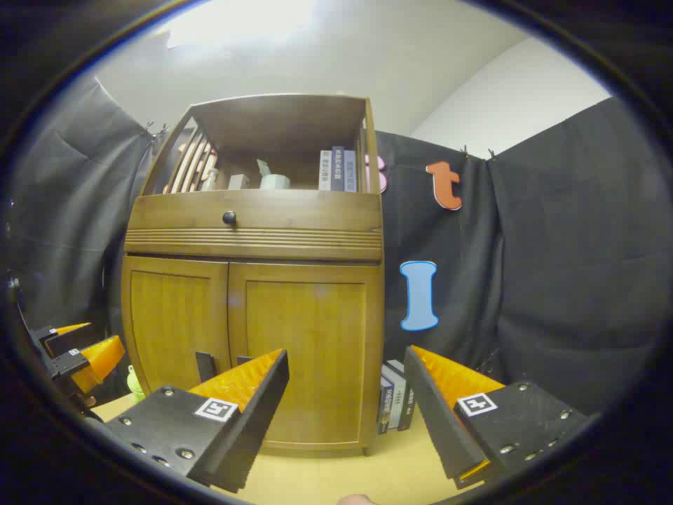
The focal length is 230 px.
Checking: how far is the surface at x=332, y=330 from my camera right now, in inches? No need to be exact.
15 inches
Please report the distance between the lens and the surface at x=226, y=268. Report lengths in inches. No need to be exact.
14 inches
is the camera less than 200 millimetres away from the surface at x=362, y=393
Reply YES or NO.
NO
